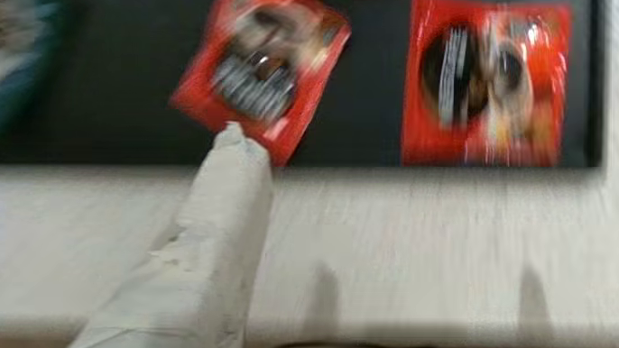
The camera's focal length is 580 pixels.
Camera distance of pixel (584, 20)? Answer in a sentence.
I'd say 23.0 cm.
In this picture, how far from the camera is pixel (558, 272)? Answer in a sentence.
I'd estimate 24.5 cm.
So how far is pixel (563, 131) from pixel (558, 272)? Answer in a sentence.
The distance is about 6.4 cm.
Farther one, pixel (563, 131) or pixel (306, 115)? Answer in a sentence.
It's pixel (306, 115).
depth from camera for pixel (528, 306)
Tell me briefly.
Maybe 25.1 cm.
Between pixel (306, 115) and pixel (113, 17), how far is it? Answer in a sentence.
My estimate is 11.3 cm.
Of the two, pixel (576, 195) and pixel (113, 17), which one is farther back? Answer in a sentence.
Pixel (113, 17) is the more distant one.
how far apart pixel (528, 306) and pixel (584, 20)
Answer in a sentence.
They're about 12.8 cm apart.
